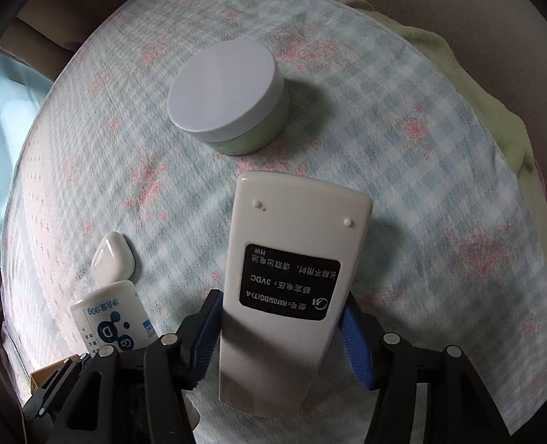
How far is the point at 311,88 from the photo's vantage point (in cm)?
13.6

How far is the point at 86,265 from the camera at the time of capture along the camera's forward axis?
0.617ft

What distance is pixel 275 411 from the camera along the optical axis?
0.11 m

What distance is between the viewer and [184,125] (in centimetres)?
11.2

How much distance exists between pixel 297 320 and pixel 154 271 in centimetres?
12.7

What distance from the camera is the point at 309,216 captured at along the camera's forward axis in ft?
0.29

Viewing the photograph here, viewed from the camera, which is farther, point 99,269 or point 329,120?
point 99,269

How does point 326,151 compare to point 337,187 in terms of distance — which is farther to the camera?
point 326,151

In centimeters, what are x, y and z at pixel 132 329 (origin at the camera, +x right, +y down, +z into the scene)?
(-7.8, 5.7, 9.5)

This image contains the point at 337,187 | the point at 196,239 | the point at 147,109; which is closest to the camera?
the point at 337,187

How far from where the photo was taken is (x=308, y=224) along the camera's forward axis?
3.54 inches

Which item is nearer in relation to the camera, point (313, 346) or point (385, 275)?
point (313, 346)

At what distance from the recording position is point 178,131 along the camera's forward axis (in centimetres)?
16.2

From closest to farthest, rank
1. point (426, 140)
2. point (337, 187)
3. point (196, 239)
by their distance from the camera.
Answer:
point (337, 187) < point (426, 140) < point (196, 239)

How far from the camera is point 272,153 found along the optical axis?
0.14m

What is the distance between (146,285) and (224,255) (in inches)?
3.32

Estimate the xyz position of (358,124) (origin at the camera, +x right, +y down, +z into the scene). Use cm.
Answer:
(5.4, -6.3, 12.8)

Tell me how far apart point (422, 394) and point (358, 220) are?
0.15 metres

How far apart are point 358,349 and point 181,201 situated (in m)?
0.15

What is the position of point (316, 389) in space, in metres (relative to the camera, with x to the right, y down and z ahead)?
(0.030, 0.117, 0.123)

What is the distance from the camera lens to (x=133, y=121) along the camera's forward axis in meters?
0.18

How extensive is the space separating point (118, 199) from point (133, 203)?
0.080ft

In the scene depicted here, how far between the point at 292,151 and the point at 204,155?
0.211ft
